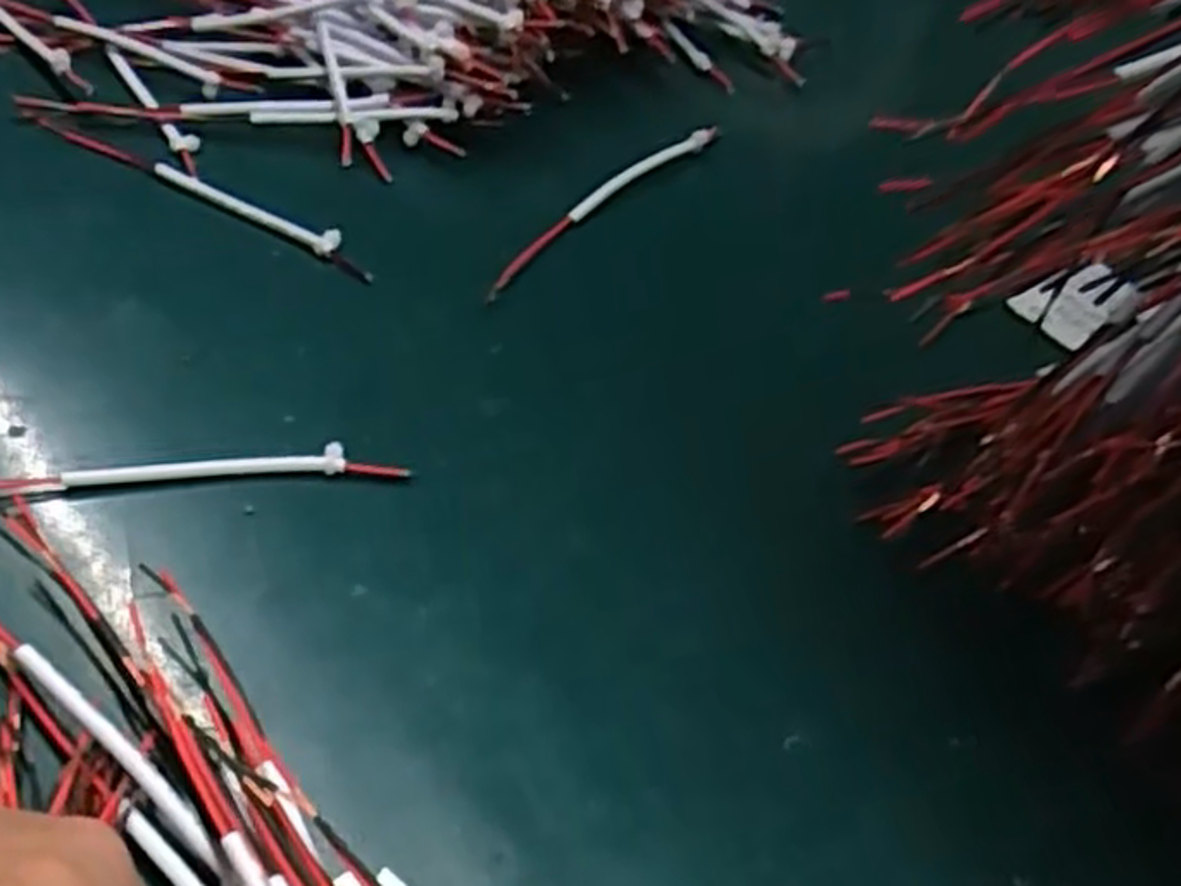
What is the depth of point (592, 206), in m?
0.408
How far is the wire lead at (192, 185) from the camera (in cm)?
39.6
